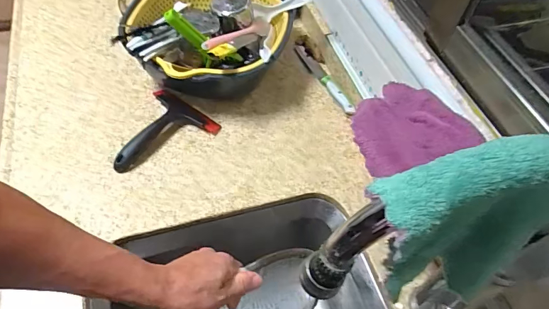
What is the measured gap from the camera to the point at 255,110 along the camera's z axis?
0.71 metres

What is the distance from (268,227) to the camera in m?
0.64

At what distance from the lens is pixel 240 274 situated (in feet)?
1.49

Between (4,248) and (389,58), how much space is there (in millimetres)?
570

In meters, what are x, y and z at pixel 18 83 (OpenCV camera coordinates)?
(-0.458, -0.126, 0.715)

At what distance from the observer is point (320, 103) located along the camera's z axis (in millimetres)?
740

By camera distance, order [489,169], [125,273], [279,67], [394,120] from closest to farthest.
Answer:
[489,169] → [125,273] → [394,120] → [279,67]

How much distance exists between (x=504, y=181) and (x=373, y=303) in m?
0.41

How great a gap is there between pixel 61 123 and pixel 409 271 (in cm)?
62.0

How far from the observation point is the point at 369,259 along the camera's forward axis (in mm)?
580

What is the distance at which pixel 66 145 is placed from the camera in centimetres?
64.7

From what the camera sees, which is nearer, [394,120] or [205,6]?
[394,120]

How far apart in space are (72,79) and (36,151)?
17.0cm

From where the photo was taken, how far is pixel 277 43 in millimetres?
665

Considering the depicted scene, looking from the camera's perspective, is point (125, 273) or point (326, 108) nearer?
point (125, 273)

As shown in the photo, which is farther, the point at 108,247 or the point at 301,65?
the point at 301,65

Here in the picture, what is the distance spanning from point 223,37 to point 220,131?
15.3cm

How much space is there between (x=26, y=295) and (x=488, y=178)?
0.74 metres

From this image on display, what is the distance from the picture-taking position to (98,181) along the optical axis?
2.013 ft

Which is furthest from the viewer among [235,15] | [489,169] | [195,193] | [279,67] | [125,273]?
[279,67]

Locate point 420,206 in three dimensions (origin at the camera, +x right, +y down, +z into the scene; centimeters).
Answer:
(7.9, 2.8, 21.4)

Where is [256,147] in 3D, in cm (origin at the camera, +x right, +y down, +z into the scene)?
(-3.0, -1.1, 67.2)

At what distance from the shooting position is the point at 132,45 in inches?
24.79
